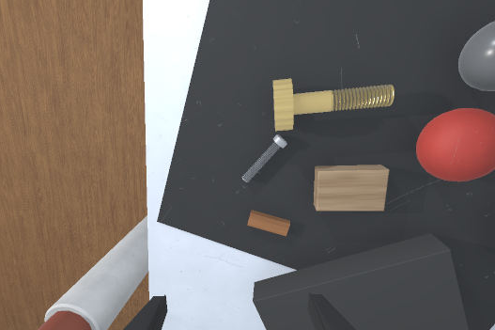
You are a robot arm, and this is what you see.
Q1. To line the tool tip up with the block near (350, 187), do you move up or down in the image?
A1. Up

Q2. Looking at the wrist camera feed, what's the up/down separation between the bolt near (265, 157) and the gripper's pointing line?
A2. Up: 40 millimetres

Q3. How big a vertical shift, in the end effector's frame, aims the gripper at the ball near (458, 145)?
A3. Up: 63 millimetres

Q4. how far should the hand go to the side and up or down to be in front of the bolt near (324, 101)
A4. Right: 83 millimetres and up: 98 millimetres

